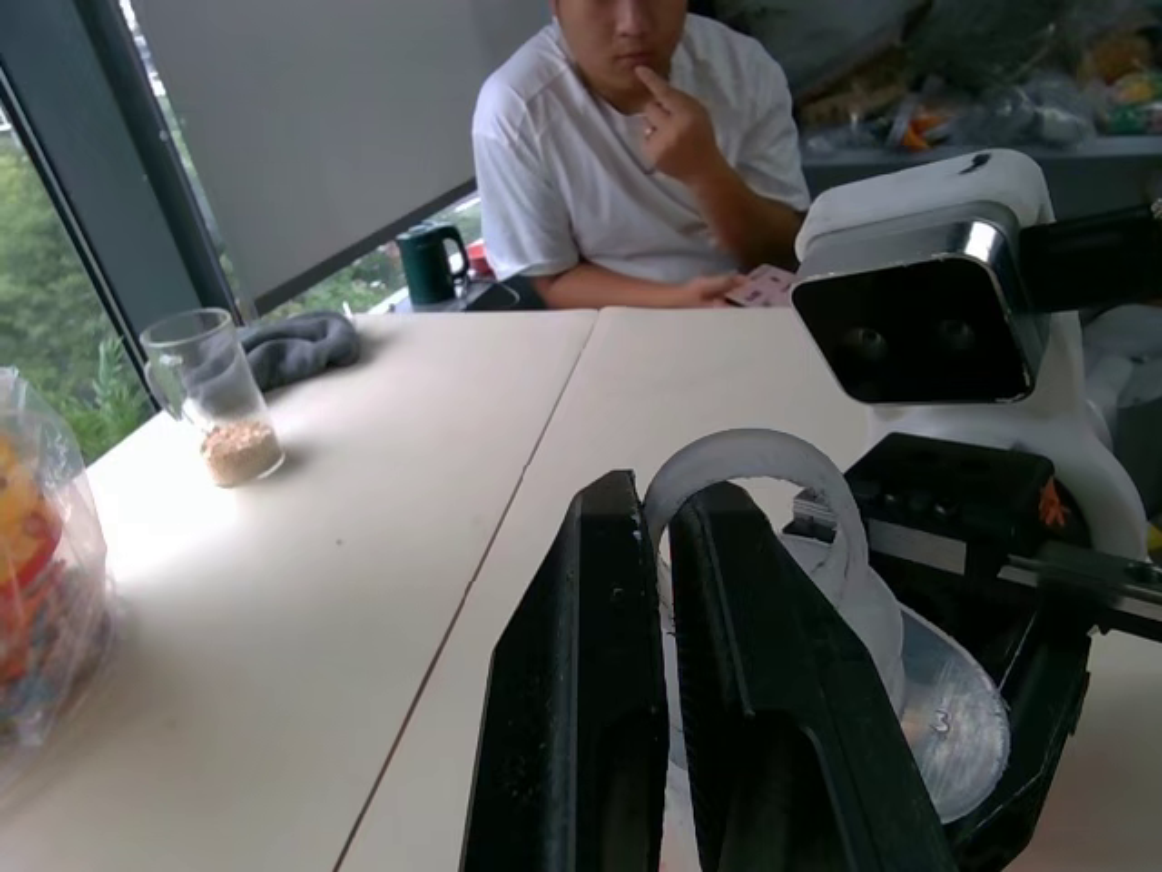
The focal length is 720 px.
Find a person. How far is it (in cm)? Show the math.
Location: (625, 153)
Opposite edges: (474, 155), (799, 152)
Span in pixels = sqrt((799 - 474)**2 + (155 - 152)**2) = 325 px
Physical span ~ 46.3 cm
Depth = focal length * physical span / span in pixels = 720 * 46.3 / 325 = 102.6 cm
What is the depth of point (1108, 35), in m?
1.338
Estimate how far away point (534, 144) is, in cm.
95.4
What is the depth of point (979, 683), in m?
0.110
